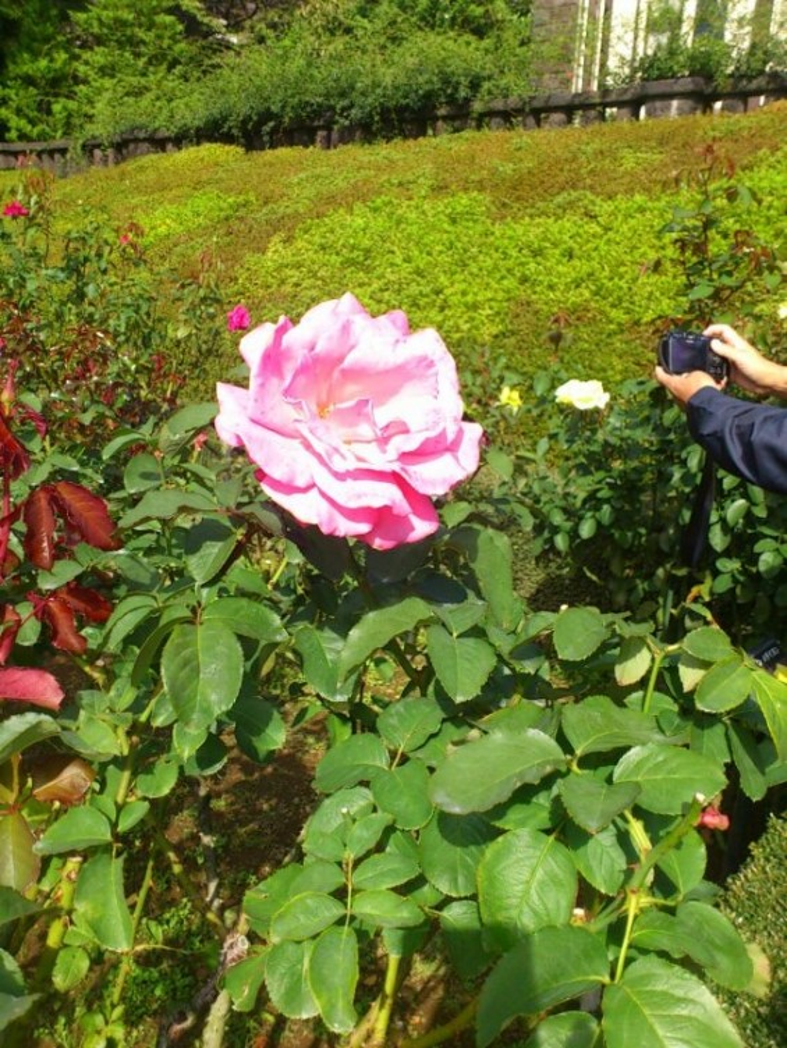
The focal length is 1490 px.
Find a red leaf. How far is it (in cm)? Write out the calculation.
Position in the image: (39, 528)
Edges: (39, 487), (41, 567)
Size in pixels = sqrt((41 - 39)**2 + (567 - 487)**2) = 80 px
Real size ~ 4.8 cm
Distance from the camera = focal length * real size / size in pixels = 1490 * 4.8 / 80 = 89.4 cm
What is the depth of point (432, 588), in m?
0.839
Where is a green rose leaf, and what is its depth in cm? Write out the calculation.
Position in the image: (493, 768)
Edges: (431, 796), (555, 742)
Size in pixels = sqrt((555 - 431)**2 + (796 - 742)**2) = 135 px
Real size ~ 6.6 cm
Distance from the camera = focal length * real size / size in pixels = 1490 * 6.6 / 135 = 72.8 cm
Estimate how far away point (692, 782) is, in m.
0.727
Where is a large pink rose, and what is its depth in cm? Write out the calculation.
Position in the image: (353, 421)
Edges: (244, 337), (445, 493)
Size in pixels = sqrt((445 - 244)**2 + (493 - 337)**2) = 254 px
Real size ~ 12.9 cm
Distance from the camera = focal length * real size / size in pixels = 1490 * 12.9 / 254 = 75.7 cm
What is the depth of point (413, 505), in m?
0.758
